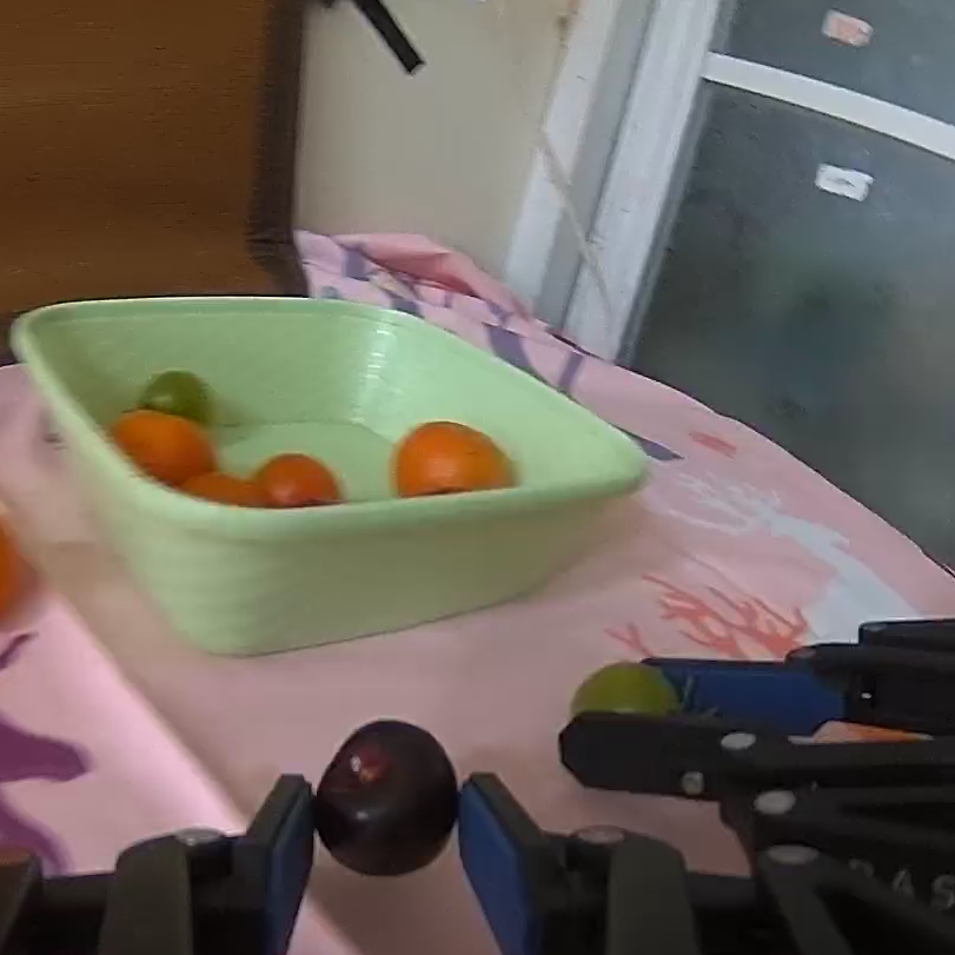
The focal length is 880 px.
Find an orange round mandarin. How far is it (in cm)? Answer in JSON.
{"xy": [172, 449], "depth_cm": 24.4}
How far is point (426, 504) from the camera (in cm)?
20.2
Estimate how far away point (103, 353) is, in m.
0.30
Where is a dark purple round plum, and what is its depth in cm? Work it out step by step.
Position in the image: (388, 789)
Edges: (351, 868), (426, 732)
Size in pixels = √((426 - 351)² + (868 - 732)²) = 155 px
True size ≈ 2.6 cm
Distance from the camera = focal length × true size / size in pixels = 880 × 2.6 / 155 = 14.8 cm
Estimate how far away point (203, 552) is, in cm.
19.1
